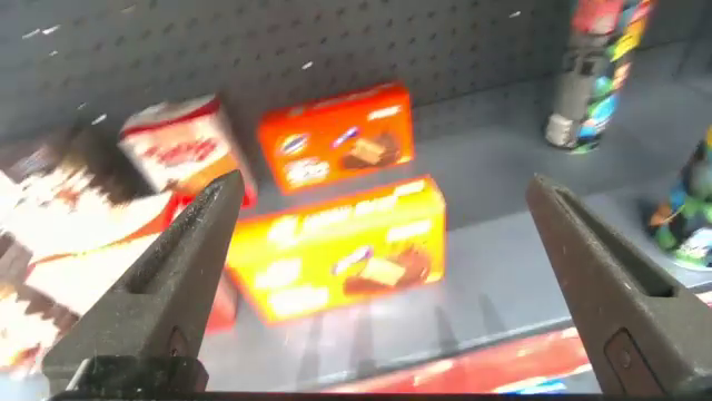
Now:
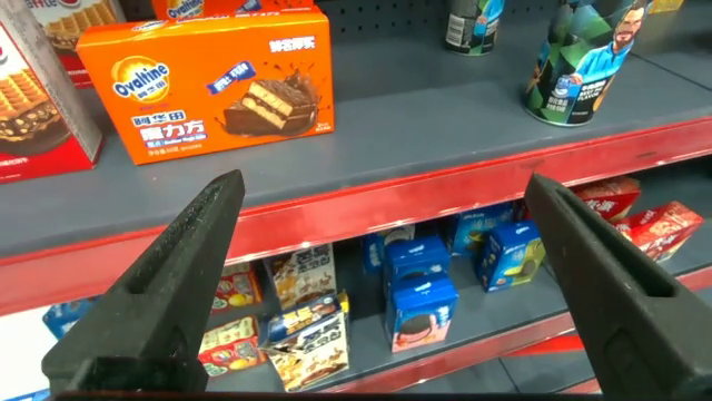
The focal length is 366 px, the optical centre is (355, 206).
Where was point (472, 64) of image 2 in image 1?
[579, 165]
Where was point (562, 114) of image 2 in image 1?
[698, 260]
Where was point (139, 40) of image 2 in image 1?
[280, 250]
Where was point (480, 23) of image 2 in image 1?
[587, 126]
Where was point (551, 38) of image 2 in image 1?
[687, 189]
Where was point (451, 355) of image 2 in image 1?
out of view
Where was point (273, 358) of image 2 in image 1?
out of view
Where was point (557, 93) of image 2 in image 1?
[692, 243]
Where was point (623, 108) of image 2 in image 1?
out of view
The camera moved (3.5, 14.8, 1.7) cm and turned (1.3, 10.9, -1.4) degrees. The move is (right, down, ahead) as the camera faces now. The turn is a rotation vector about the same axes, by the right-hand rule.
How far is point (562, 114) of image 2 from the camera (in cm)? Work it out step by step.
Same point in image 1: (698, 260)
Lens distortion: small
With the camera's turn undone = (698, 260) rotated by (-1.3, -10.9, 1.4) degrees = (586, 267)
Parallax in y = 267 − 114 = 153 px
Pixels from centre = 267 − 206 = 61 px
Depth = (focal length × move down − pixels from centre × move ahead) ÷ parallax = (366 × 14.8 − 61 × 1.7) ÷ 153 = (5416.8 − 103.7) ÷ 153 = 5313.1 ÷ 153 = 34.7 cm
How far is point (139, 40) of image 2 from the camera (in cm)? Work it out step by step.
Same point in image 1: (280, 250)
Lens distortion: small
With the camera's turn undone = (280, 250) rotated by (-1.3, -10.9, 1.4) degrees = (202, 259)
Parallax in y = 259 − 40 = 219 px
Pixels from centre = 259 − 206 = 53 px
Depth = (focal length × move down − pixels from centre × move ahead) ÷ parallax = (366 × 14.8 − 53 × 1.7) ÷ 219 = (5416.8 − 90.1) ÷ 219 = 5326.7 ÷ 219 = 24.3 cm
